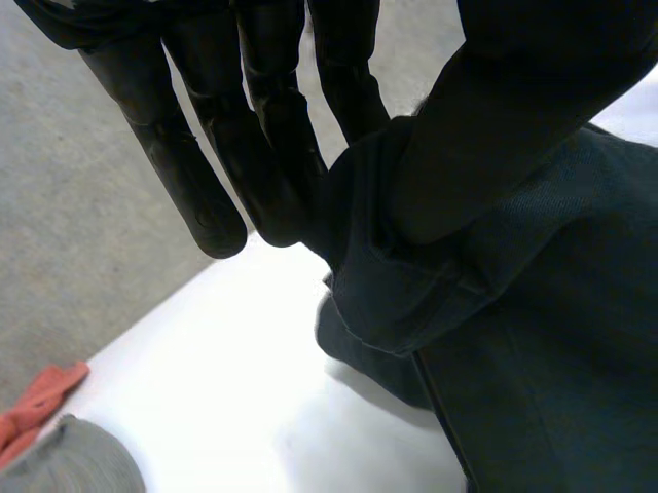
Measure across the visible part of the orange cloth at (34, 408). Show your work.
Real span ≈ 5.3 cm
Edge pixels: (22, 396), (47, 420)
Apparent span = √((47 - 22)² + (420 - 396)²) = 35 px
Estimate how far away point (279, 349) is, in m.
0.424
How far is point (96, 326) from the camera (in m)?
0.708
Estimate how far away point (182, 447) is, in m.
0.377
